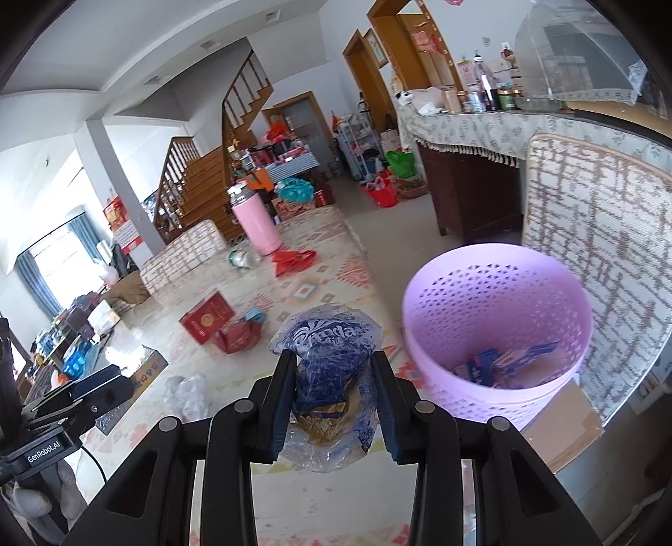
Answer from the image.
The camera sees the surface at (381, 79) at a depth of 2506 millimetres.
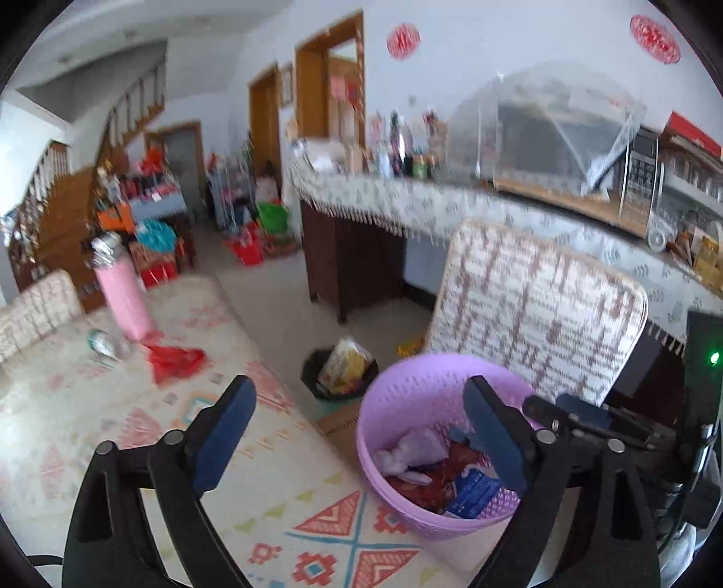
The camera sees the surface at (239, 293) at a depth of 2054 millimetres.
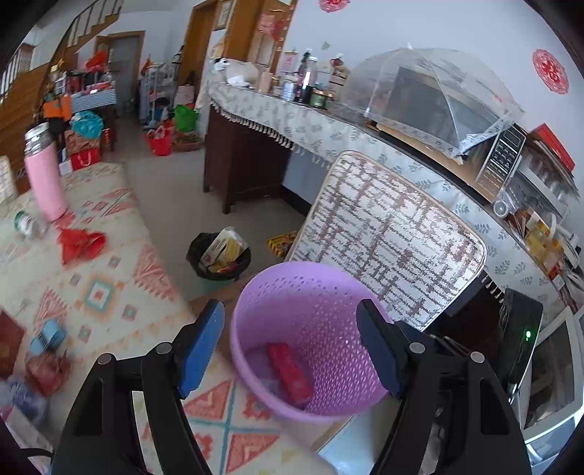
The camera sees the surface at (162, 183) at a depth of 1693 millimetres.
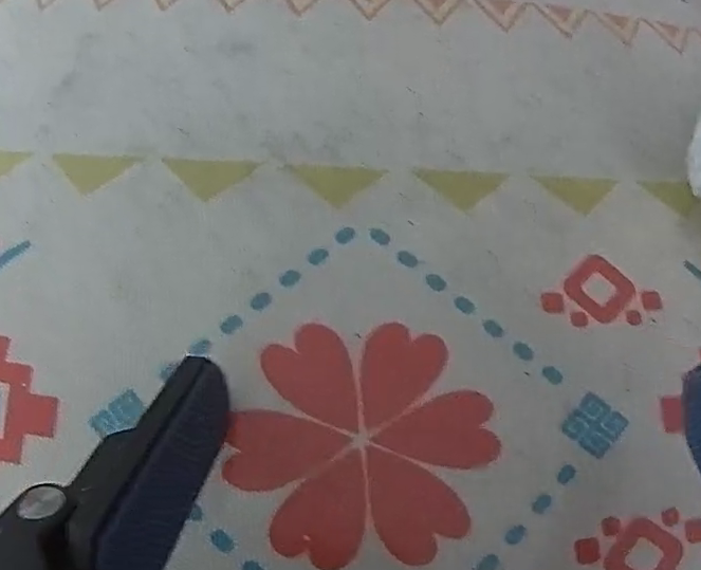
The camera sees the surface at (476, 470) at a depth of 126 millimetres.
